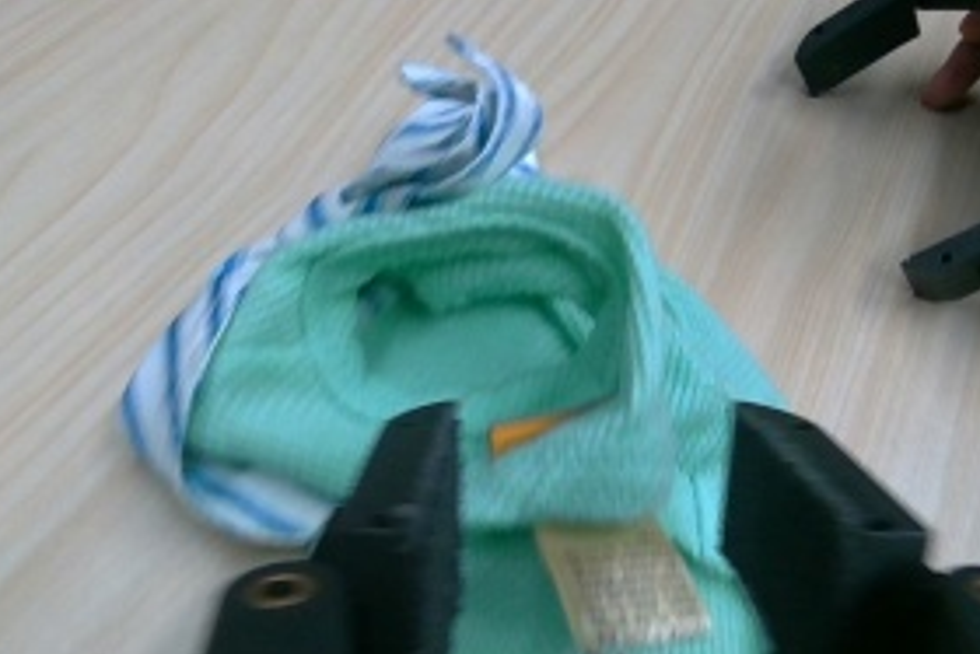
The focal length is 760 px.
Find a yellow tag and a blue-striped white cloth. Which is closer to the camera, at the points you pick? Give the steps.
Yellow tag: pixel (628, 596), depth: about 12.9 cm
Blue-striped white cloth: pixel (463, 145), depth: about 18.9 cm
Comparison: 12.9 < 18.9
Closer to the camera: yellow tag
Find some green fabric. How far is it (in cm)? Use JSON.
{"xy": [495, 302], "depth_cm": 18.9}
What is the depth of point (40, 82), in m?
0.229
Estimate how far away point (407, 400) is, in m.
0.182
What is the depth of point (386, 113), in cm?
24.5
